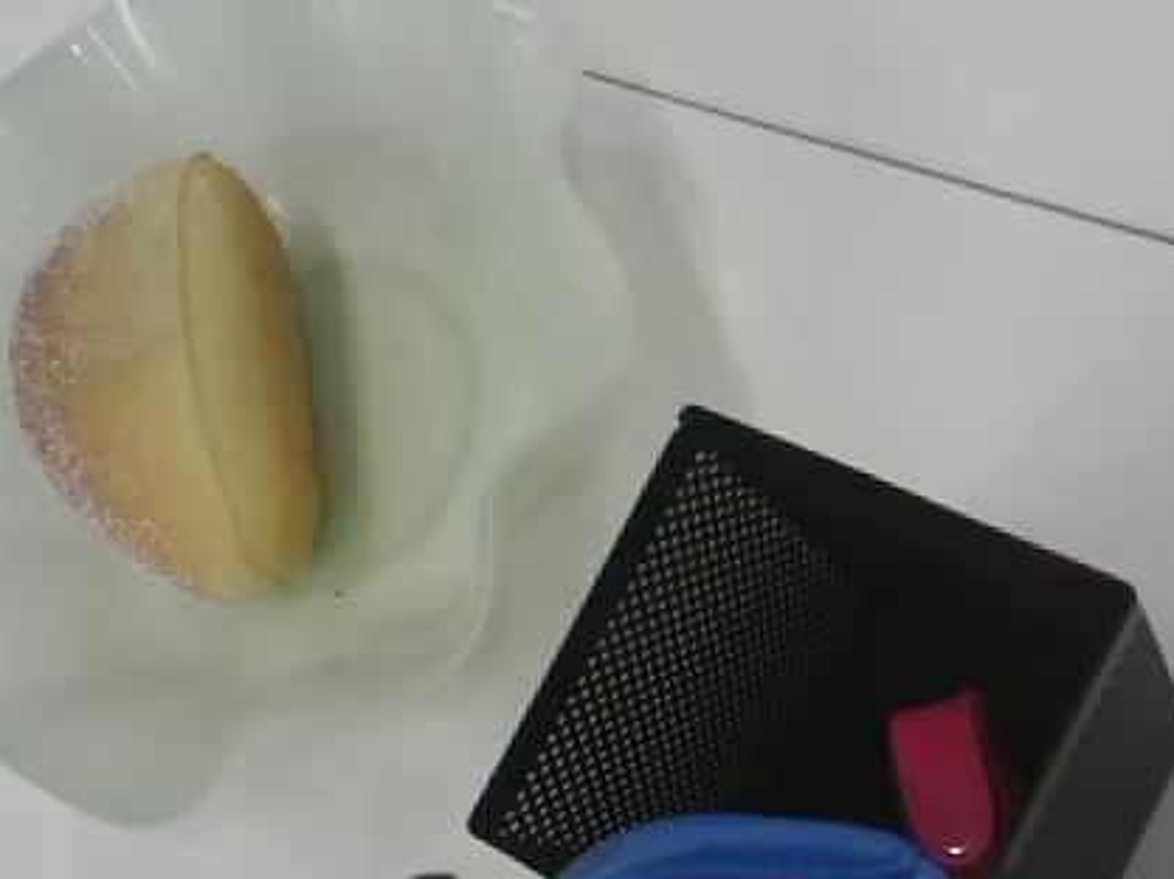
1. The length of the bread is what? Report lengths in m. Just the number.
0.100
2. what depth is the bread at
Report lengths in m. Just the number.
0.321
